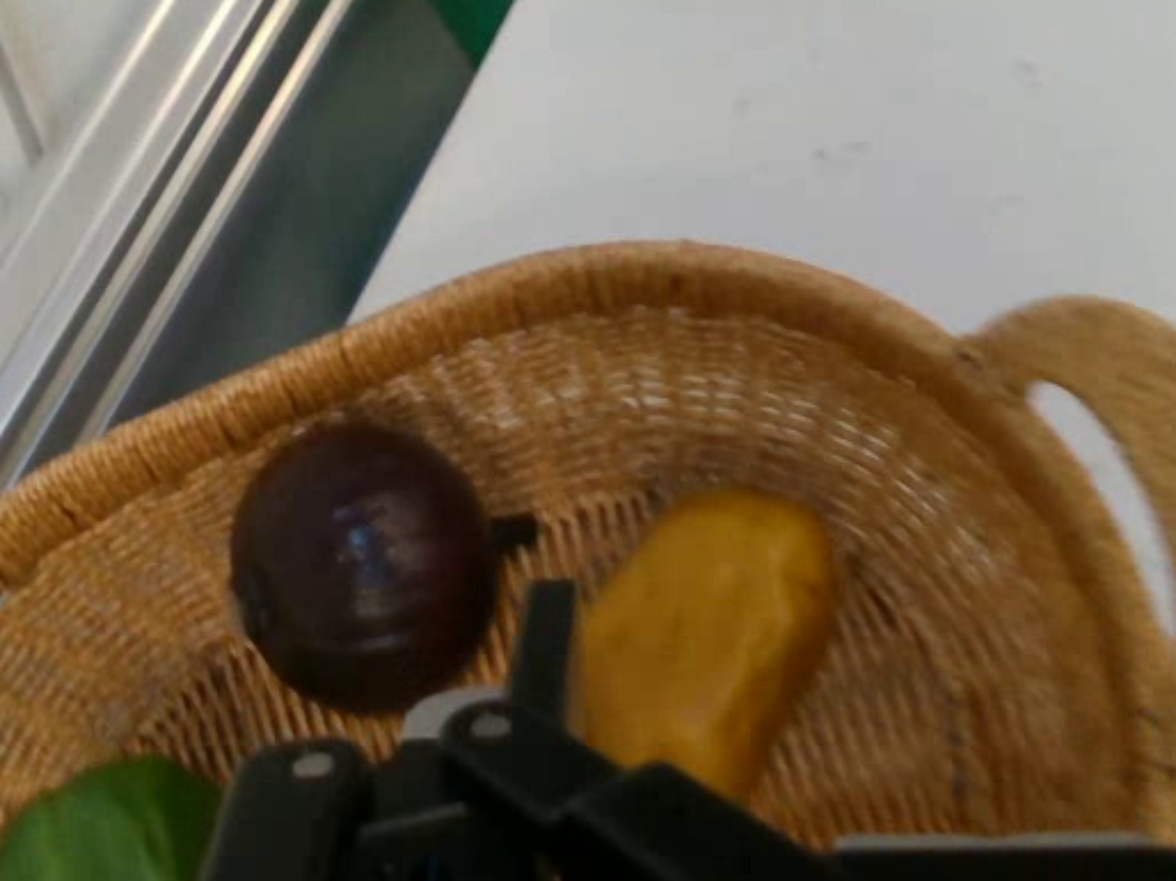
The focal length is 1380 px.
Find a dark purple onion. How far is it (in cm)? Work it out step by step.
Position in the image: (364, 564)
Endpoints: (264, 469), (463, 668)
Span in the image = √((463 − 264)² + (668 − 469)²) = 281 px
Physical span ≈ 7.6 cm
Distance from the camera = focal length × physical span / span in the image = 1380 × 7.6 / 281 = 37.3 cm
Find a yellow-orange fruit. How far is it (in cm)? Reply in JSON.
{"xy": [703, 632], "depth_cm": 34.2}
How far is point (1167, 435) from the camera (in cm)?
26.6
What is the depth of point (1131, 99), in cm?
45.0
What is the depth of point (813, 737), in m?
0.38
